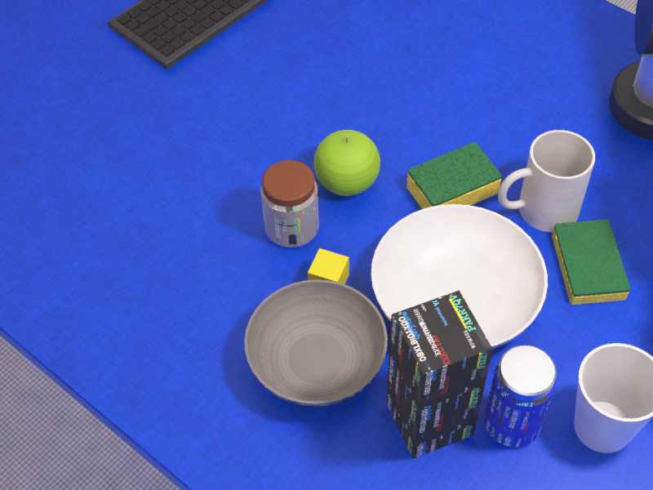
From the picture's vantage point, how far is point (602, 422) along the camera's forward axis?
100.9cm

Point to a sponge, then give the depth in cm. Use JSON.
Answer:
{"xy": [590, 262], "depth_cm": 119.1}

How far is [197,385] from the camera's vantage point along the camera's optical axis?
3.722ft

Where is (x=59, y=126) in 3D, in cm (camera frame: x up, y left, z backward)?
(15.9, 35.9, -136.8)

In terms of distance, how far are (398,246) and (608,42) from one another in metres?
0.486

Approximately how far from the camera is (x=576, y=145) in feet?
3.981

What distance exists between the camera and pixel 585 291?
116.8cm

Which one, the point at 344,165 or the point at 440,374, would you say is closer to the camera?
the point at 440,374

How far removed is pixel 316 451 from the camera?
1.086m

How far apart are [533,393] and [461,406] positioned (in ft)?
0.245

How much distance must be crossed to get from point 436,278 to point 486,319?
0.080 metres

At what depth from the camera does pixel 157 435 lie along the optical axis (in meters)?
1.100

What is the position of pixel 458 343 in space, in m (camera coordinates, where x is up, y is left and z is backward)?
(-0.092, -0.123, -0.945)

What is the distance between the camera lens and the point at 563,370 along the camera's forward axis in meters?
1.136

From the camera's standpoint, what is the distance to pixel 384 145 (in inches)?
52.59

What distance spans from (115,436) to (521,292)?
1.164m

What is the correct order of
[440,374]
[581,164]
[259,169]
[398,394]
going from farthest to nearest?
[259,169] → [581,164] → [398,394] → [440,374]

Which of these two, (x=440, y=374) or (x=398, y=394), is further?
(x=398, y=394)
